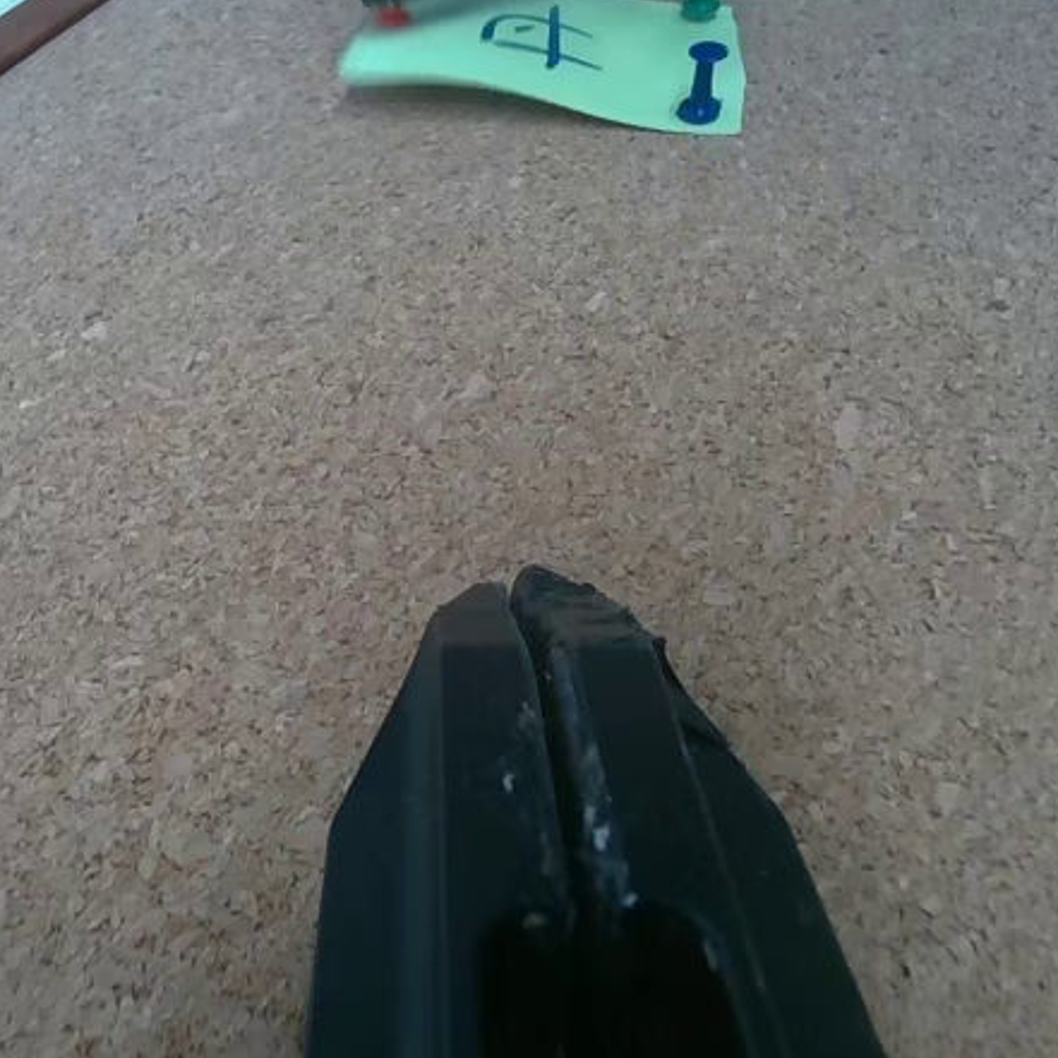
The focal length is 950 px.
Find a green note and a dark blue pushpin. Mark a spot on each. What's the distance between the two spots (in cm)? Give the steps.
Green note: pixel (608, 56), depth ≈ 18.8 cm
Dark blue pushpin: pixel (704, 106), depth ≈ 17.2 cm
Gap across the image ≈ 2.3 cm
Depth gap = 18.8 - 17.2 = 1.6 cm
Straight-line distance = sqrt(gap across the image^2 + depth gap^2) = sqrt(2.3^2 + 1.6^2) = 2.8 cm
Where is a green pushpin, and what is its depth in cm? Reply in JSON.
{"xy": [704, 3], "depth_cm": 19.3}
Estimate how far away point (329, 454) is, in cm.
12.7
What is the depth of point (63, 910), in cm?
9.2
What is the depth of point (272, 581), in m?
0.115
